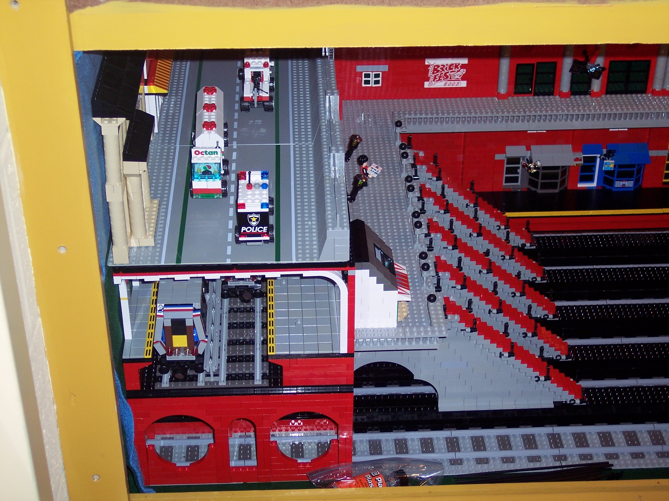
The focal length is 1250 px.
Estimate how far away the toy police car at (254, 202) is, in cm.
136.3
